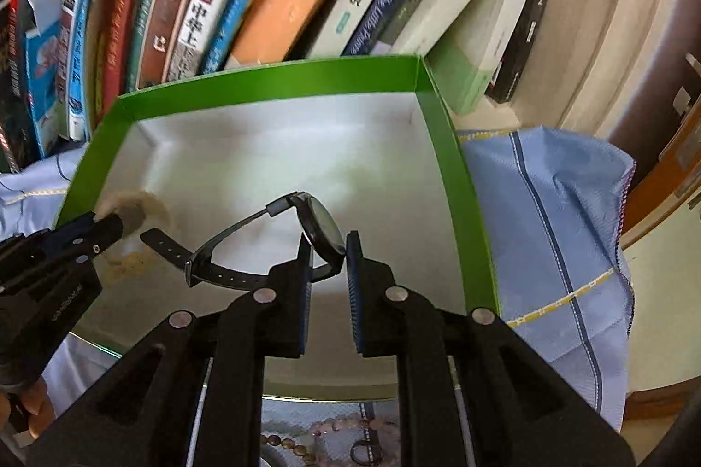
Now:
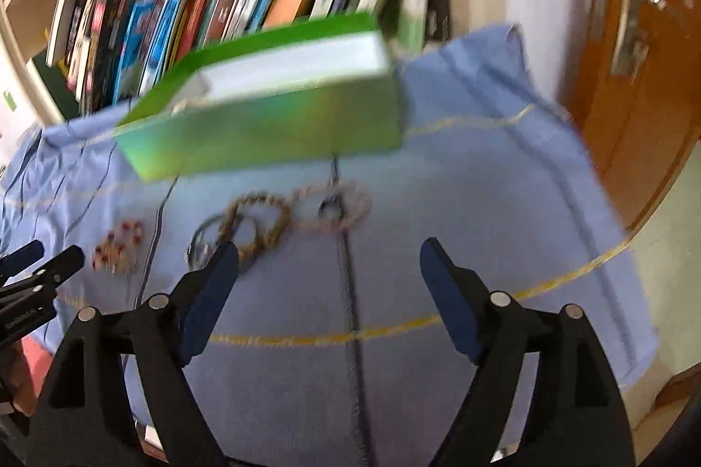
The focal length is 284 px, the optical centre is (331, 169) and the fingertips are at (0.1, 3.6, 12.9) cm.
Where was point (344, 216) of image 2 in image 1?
[383, 458]
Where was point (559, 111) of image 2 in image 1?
[633, 287]
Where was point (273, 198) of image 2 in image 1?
[292, 443]
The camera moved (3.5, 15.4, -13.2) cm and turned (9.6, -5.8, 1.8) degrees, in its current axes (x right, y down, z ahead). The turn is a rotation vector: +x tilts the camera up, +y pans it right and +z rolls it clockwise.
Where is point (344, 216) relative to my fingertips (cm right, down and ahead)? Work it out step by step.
In image 1: (383, 458)
Lens distortion: too large to triangulate
Estimated depth ~ 19.9 cm
Right of the camera = (x - centre x) * depth / focal length = (344 - 331) * 19.9 / 284 = 0.9 cm
Down from the camera = (y - centre y) * depth / focal length = (216 - 169) * 19.9 / 284 = 3.3 cm
Offset = (right, down, depth) - fingertips = (0.9, 3.3, 19.9) - (0.1, 3.6, 12.9) = (0.8, -0.3, 7.0) cm
Would the fingertips close on that exact spot? no
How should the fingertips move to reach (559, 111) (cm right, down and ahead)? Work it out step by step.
In image 1: (633, 287)
Lens distortion: too large to triangulate
Estimated depth ~ 20.8 cm
Right of the camera ~ 22.4 cm
Down from the camera ~ -5.7 cm
Offset = (right, down, depth) - fingertips = (22.4, -5.7, 20.8) - (0.1, 3.6, 12.9) = (22.3, -9.3, 7.9) cm
Would the fingertips close on that exact spot? no
